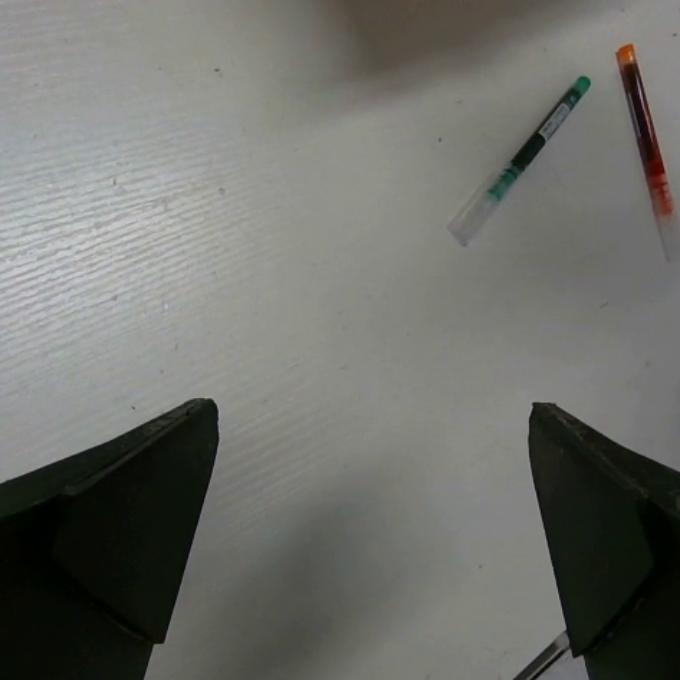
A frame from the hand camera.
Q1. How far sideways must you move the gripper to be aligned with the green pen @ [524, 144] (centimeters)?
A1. 8.0 right

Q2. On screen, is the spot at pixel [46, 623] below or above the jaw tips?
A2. below

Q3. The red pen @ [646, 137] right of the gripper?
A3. yes

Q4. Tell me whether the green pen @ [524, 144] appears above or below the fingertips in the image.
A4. above

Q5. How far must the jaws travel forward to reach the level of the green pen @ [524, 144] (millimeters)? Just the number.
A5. 213

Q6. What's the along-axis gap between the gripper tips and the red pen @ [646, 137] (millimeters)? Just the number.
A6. 260

